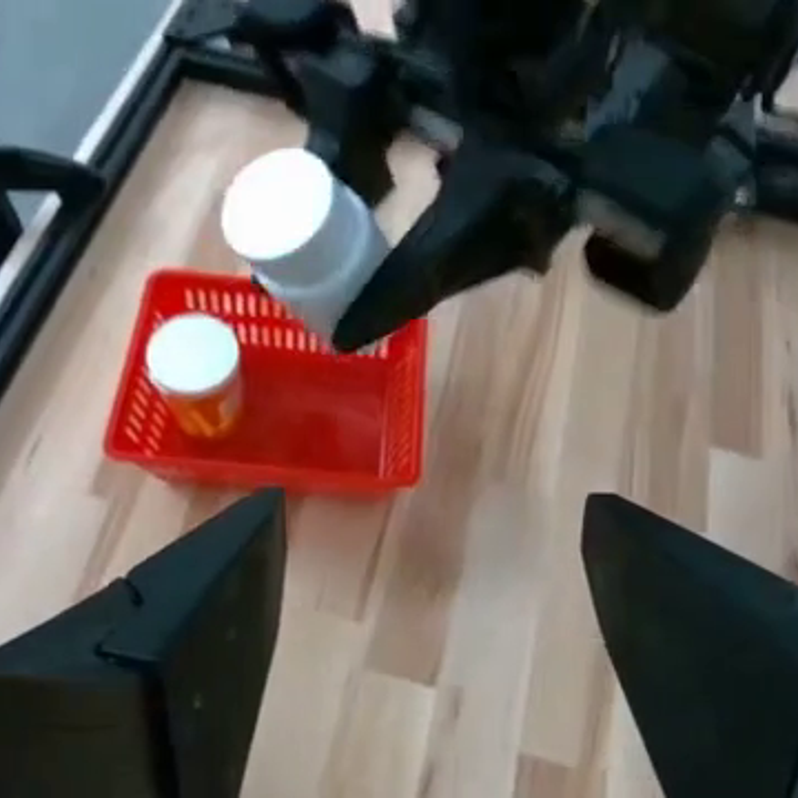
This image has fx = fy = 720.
Does the round white cap at pixel x=193, y=351 fail to be nearer the lens than the white bottle at pixel x=302, y=231?
A: no B: yes
Answer: B: yes
Turn the image a quarter turn anticlockwise: which of the round white cap at pixel x=193, y=351 or the white bottle at pixel x=302, y=231 is then nearer the right-hand edge?
A: the round white cap B: the white bottle
Answer: A: the round white cap
Which of the round white cap at pixel x=193, y=351 or the white bottle at pixel x=302, y=231 could the wrist camera touch with a longer straight move?
A: the white bottle B: the round white cap
Answer: B: the round white cap
